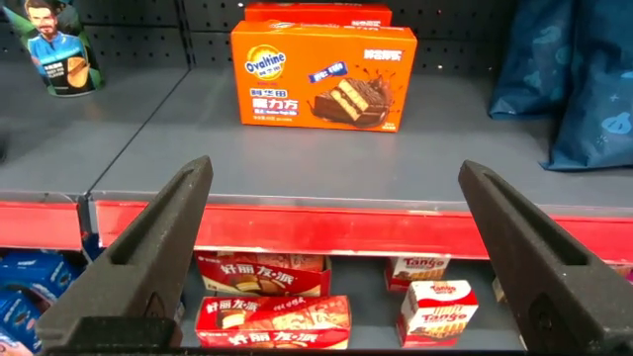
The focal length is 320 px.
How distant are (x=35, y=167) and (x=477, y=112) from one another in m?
0.498

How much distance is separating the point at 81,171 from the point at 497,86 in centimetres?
49.2

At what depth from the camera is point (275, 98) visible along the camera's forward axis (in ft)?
1.188

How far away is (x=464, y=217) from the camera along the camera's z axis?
0.277 metres

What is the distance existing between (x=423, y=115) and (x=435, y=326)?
1.199ft

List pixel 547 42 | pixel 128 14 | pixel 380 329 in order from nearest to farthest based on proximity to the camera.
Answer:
pixel 547 42 < pixel 128 14 < pixel 380 329

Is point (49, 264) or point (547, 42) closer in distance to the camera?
point (547, 42)

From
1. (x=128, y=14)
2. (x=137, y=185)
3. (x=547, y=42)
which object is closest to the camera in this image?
(x=137, y=185)

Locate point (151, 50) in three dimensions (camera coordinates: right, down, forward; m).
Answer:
(-0.247, -0.191, 0.491)

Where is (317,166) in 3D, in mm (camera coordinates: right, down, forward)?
(3, -10, 323)

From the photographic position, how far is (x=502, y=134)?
1.241 ft

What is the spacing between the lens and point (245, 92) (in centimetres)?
35.7

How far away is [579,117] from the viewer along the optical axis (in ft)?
1.026

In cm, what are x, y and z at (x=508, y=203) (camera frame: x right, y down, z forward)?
(5.9, 0.8, 9.7)

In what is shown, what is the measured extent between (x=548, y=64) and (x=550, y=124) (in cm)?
7.2

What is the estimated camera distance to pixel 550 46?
0.366 meters

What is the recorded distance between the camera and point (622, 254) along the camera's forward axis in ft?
0.950

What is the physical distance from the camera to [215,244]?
0.285 m

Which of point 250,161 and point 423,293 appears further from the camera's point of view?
point 423,293

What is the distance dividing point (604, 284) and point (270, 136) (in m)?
0.321

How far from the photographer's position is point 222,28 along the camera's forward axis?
1.559 feet

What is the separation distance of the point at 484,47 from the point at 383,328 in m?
0.510

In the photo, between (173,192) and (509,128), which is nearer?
(173,192)
